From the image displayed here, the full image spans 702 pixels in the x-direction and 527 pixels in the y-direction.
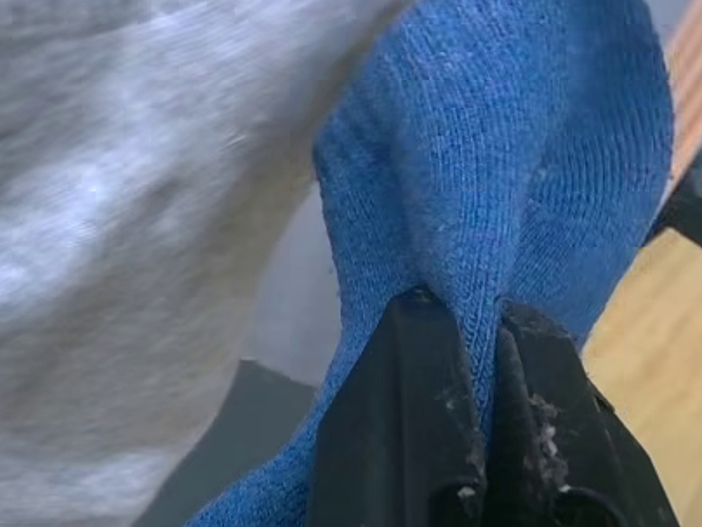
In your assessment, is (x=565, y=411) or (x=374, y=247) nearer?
(x=565, y=411)

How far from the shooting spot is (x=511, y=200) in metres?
0.093

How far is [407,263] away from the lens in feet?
0.320

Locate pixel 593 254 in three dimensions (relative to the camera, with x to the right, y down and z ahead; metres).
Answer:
(0.039, -0.001, 0.108)

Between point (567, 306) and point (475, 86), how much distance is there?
38mm

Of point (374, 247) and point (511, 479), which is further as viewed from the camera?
point (374, 247)

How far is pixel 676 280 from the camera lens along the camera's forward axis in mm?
541

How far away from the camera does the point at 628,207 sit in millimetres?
109

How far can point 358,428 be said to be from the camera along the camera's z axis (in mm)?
67

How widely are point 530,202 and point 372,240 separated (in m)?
0.025

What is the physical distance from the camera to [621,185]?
0.351 feet

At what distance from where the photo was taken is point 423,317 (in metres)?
0.080

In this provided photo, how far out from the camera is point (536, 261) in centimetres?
10.4

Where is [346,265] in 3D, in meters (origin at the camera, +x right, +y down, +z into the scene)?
(-0.001, 0.000, 0.108)

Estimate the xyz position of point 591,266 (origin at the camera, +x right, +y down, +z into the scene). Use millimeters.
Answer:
(39, 1, 108)

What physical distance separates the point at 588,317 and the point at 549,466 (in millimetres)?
55

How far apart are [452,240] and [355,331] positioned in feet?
0.078

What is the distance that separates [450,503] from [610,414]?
0.088 feet

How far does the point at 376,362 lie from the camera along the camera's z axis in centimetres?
7.5

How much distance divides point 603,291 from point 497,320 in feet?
0.122
